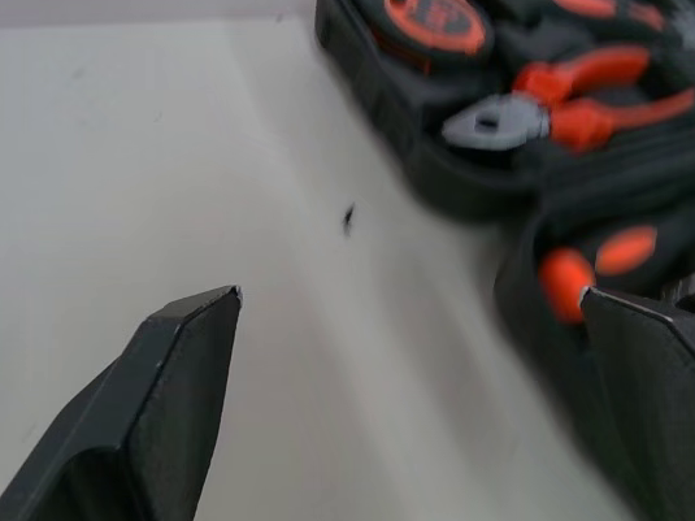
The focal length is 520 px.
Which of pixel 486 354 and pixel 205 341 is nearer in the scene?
pixel 205 341

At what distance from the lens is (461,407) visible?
146 mm

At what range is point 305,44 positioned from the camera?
0.771 feet

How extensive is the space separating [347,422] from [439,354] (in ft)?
0.12

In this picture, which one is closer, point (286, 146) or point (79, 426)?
point (79, 426)

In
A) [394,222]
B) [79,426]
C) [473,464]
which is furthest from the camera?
[394,222]

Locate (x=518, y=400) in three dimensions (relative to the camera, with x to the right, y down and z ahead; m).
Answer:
(0.051, 0.042, 0.150)

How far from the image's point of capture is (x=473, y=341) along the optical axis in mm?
160

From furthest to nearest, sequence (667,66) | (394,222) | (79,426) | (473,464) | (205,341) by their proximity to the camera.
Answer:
(667,66) → (394,222) → (473,464) → (205,341) → (79,426)

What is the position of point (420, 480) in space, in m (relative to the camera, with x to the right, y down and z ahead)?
(0.019, 0.058, 0.132)

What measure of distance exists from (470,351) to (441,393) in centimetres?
1.8

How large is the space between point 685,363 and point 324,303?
105 mm

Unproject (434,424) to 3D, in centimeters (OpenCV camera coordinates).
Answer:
(2.4, 4.6, 14.2)

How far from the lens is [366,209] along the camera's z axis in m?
0.18

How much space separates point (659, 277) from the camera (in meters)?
0.17

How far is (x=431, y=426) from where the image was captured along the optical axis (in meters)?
0.14

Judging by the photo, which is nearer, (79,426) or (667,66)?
(79,426)

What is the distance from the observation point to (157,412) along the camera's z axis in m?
0.07

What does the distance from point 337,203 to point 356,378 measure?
0.07 metres

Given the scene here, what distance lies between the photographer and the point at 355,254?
6.70 inches

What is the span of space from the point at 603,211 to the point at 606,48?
3.91 inches

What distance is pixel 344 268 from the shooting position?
0.17 m
